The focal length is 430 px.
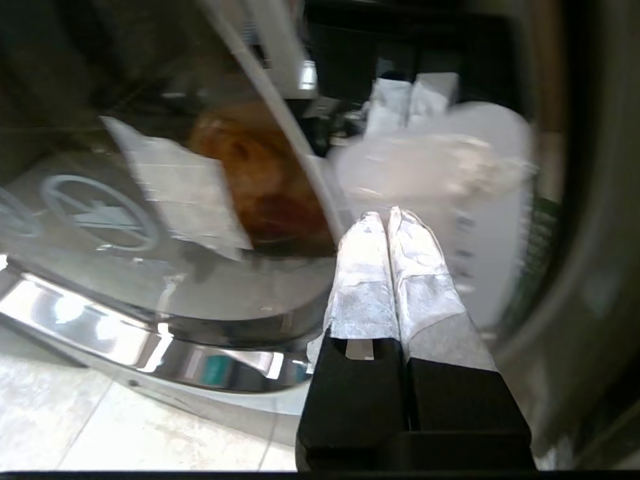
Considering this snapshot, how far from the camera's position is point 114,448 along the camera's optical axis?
30.87 inches

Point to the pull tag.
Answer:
[429,159]

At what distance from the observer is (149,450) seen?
766 mm

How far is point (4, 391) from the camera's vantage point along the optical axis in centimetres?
92.0

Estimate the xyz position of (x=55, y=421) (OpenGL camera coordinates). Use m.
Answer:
(-0.502, -0.345, -0.847)

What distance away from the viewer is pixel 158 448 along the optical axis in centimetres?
76.4

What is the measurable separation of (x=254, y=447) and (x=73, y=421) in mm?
372

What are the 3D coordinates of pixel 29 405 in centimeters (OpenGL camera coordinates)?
(-57.2, -32.7, -88.5)

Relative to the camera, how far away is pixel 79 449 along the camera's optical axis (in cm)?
80.1

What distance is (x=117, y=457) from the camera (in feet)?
2.536

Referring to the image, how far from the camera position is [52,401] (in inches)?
34.59

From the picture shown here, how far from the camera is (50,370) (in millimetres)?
928
